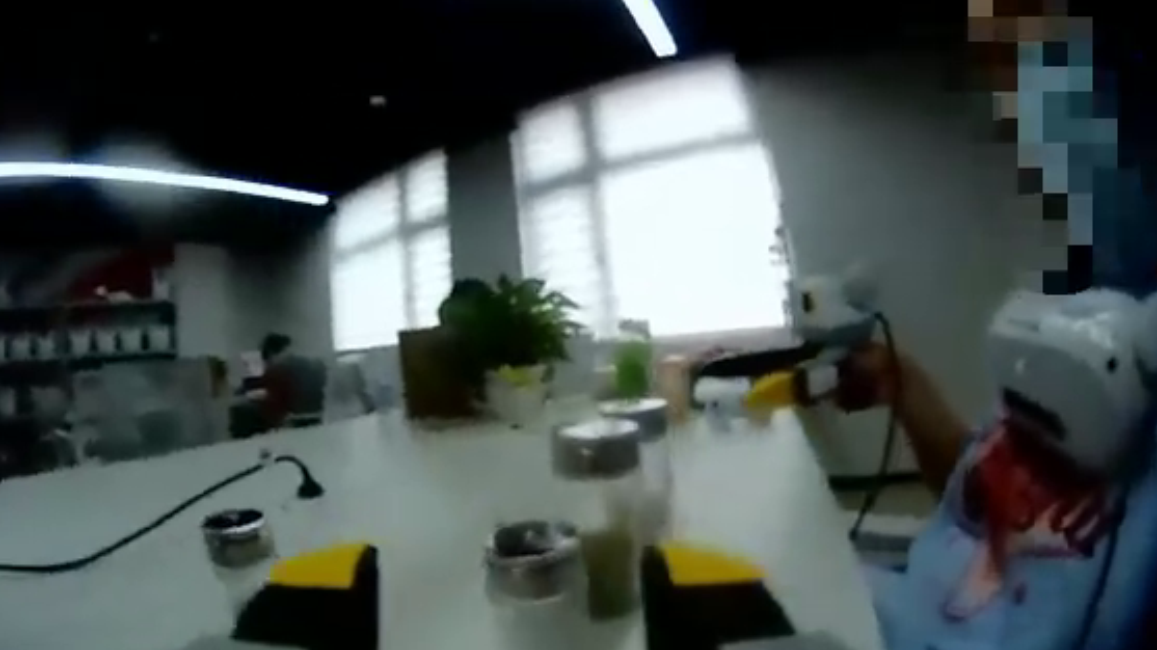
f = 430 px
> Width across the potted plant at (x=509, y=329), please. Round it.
Approximately 32cm.
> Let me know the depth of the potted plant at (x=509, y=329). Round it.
Approximately 107cm.
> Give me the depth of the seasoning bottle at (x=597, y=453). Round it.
Approximately 24cm.
